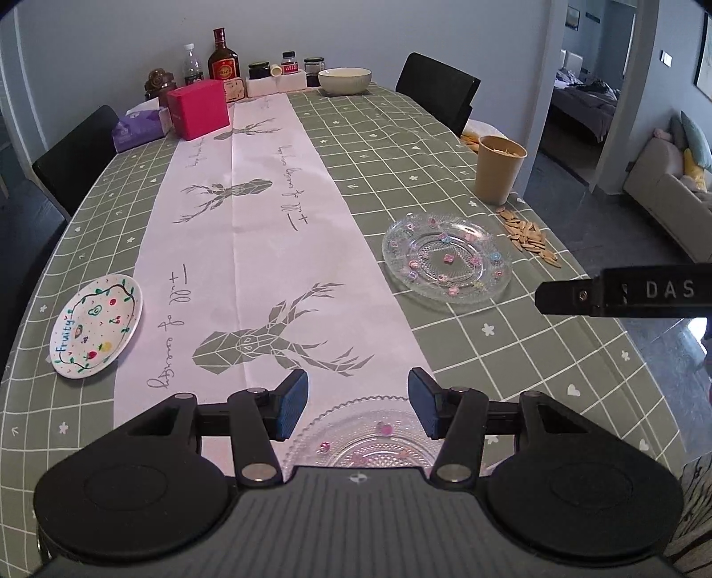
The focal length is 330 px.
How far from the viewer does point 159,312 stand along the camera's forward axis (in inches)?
12.61

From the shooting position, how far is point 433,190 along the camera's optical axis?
472 millimetres

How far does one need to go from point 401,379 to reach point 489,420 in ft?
0.631

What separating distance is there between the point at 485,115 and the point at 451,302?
1.258 metres

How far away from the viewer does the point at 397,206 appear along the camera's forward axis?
1.453 feet

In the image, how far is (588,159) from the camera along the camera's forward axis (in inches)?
91.82

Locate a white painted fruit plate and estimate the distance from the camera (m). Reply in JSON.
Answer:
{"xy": [98, 327], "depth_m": 0.297}

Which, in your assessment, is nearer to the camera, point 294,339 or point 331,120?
point 294,339

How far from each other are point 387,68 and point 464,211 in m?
0.878

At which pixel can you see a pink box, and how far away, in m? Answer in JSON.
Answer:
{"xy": [200, 109], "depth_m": 0.613}

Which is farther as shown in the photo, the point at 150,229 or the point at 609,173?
the point at 609,173

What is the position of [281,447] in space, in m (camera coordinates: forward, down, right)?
(0.237, 0.116, -0.060)

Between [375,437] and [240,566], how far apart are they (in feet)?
0.725

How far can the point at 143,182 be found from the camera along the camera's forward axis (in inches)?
20.57

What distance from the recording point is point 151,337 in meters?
0.298

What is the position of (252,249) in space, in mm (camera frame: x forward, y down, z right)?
(384, -59, -126)

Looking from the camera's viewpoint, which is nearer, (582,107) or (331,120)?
(331,120)

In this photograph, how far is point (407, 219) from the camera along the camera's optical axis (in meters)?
0.411

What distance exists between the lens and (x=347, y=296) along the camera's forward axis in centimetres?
33.6

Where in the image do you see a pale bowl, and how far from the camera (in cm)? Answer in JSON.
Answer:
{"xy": [345, 80], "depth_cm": 74.8}
